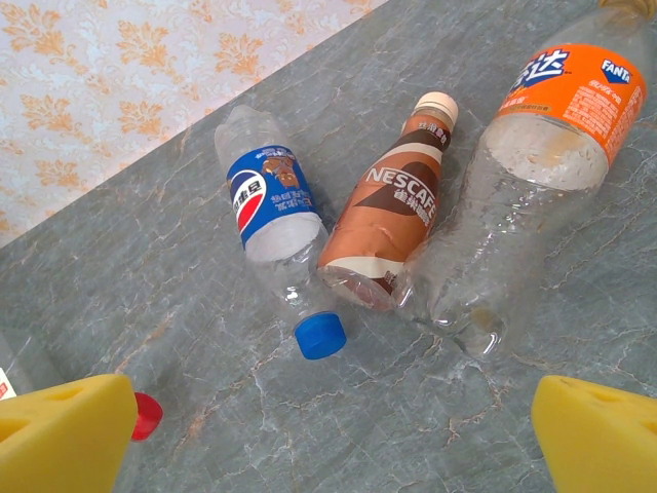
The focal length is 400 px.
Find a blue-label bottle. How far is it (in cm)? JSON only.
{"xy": [269, 200], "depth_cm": 29.3}
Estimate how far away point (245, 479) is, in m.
0.270
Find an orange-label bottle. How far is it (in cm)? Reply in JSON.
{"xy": [565, 98], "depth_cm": 20.6}
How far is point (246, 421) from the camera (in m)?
0.287
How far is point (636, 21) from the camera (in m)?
0.231
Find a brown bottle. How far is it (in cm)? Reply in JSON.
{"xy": [395, 211], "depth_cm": 23.9}
